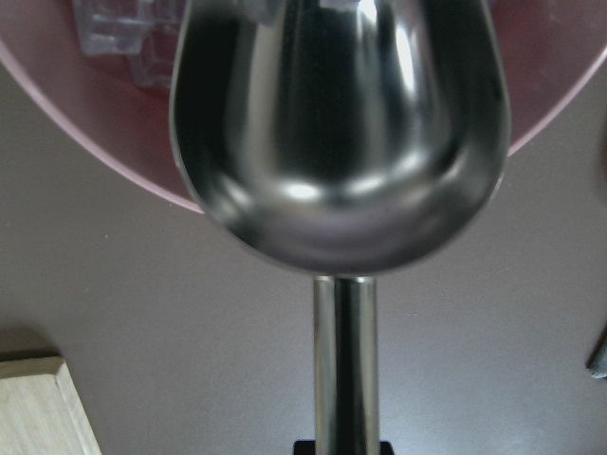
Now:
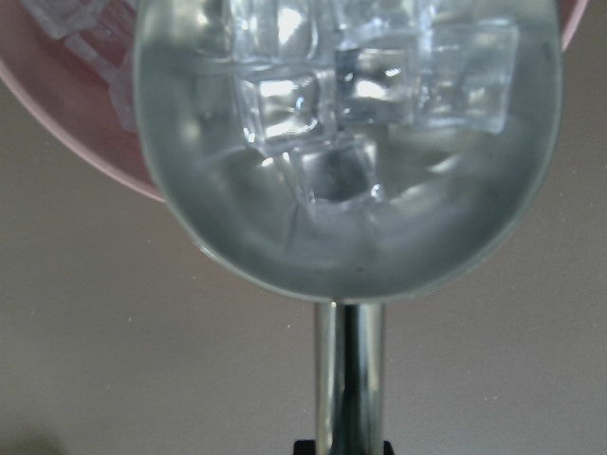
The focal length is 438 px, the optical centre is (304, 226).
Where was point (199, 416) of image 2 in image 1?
[174, 316]
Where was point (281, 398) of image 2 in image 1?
[245, 307]
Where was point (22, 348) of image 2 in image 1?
[6, 255]
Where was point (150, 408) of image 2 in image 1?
[130, 308]
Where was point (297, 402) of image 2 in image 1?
[258, 310]
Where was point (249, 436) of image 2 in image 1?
[216, 332]
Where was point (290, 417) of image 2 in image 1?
[251, 321]
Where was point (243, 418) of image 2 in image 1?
[211, 319]
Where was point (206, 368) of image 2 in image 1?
[182, 281]
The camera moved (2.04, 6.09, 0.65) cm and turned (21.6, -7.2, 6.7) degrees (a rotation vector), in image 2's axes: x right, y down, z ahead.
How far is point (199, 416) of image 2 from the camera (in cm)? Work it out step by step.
Match in image 1: (174, 316)
Lens distortion: small
Corrected for the turn = (174, 316) rotated by (-21.6, 7.2, -6.7) degrees = (239, 521)
Parallax in y = 521 - 416 = 105 px
Pixels from centre = 521 - 226 = 295 px
Depth = (focal length * move down - pixels from centre * move ahead) / parallax = (438 * 6.09 - 295 * 0.65) / 105 = (2667.42 - 191.75) / 105 = 2475.67 / 105 = 23.6 cm
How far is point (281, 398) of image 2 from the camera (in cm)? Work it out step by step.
Match in image 1: (245, 307)
Lens distortion: small
Corrected for the turn = (245, 307) rotated by (-21.6, 7.2, -6.7) degrees = (318, 503)
Parallax in y = 503 - 398 = 105 px
Pixels from centre = 503 - 226 = 277 px
Depth = (focal length * move down - pixels from centre * move ahead) / parallax = (438 * 6.09 - 277 * 0.65) / 105 = (2667.42 - 180.05) / 105 = 2487.37 / 105 = 23.7 cm
